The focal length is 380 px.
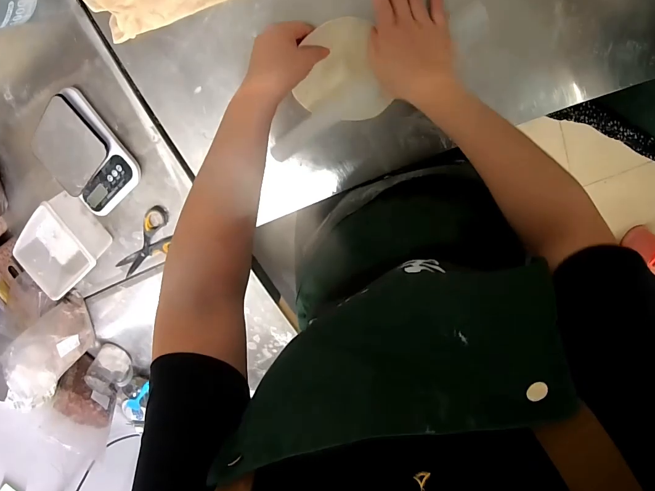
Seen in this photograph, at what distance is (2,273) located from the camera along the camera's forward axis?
598mm

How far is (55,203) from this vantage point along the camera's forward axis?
506 mm

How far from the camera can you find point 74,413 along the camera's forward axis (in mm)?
734

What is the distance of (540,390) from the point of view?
0.158 m

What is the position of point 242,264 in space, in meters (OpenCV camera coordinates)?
(-0.079, 0.018, 0.346)

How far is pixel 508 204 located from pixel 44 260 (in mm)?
829

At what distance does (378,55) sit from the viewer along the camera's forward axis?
38.4 centimetres

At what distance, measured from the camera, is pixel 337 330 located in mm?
260

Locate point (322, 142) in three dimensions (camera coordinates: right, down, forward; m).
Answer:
(-0.005, -0.132, 0.471)

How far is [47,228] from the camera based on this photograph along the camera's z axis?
24.31 inches

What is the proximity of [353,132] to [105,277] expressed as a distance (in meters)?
0.562

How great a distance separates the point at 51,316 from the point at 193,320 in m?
0.640

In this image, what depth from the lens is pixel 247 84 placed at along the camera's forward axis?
335 millimetres

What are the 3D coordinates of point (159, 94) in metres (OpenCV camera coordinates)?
(-0.230, -0.213, 0.461)

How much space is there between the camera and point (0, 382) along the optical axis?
46.6cm
